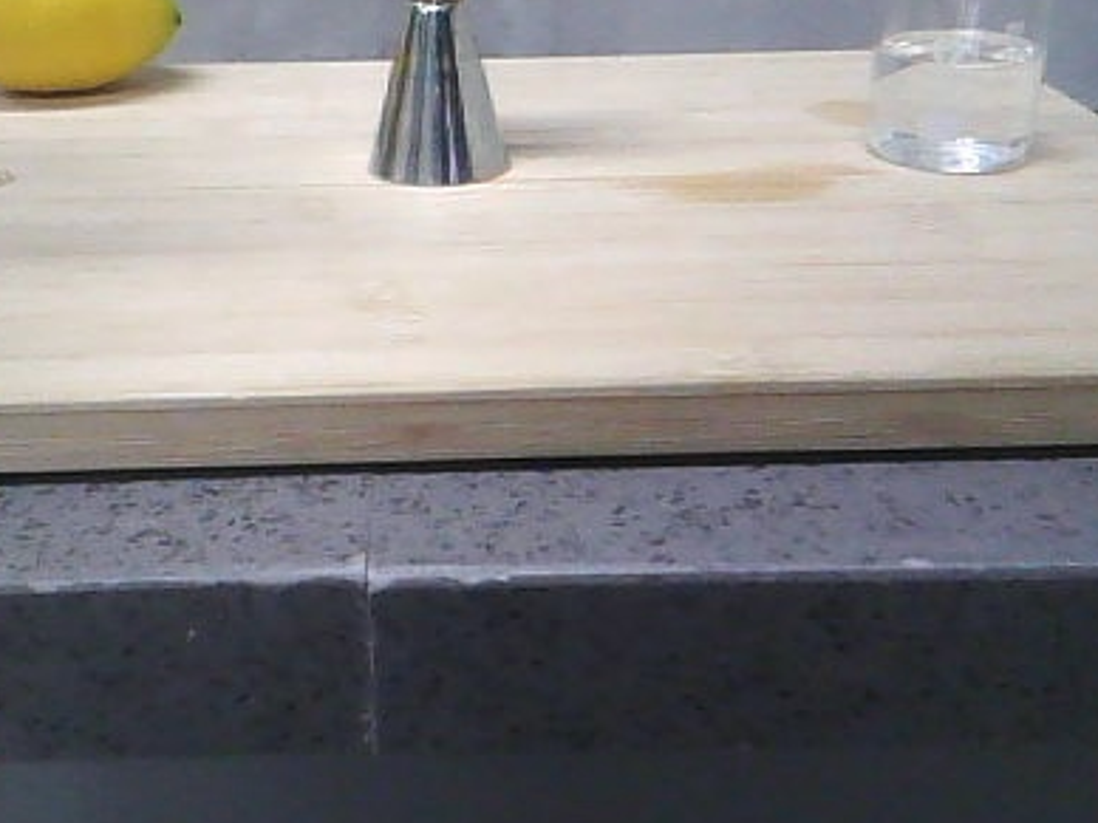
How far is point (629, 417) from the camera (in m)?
0.269
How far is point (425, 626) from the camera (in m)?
0.246
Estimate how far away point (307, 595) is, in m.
0.245
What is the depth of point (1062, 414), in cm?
27.2
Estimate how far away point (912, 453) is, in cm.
27.4
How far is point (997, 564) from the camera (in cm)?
24.5
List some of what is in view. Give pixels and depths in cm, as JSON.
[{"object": "glass measuring beaker", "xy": [952, 94], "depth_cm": 37.3}]
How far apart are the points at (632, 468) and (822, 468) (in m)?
0.037
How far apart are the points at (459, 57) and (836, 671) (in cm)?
20.2
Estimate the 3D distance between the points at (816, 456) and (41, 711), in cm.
15.4
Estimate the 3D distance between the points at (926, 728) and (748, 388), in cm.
7.0
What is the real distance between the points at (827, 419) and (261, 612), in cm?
11.4
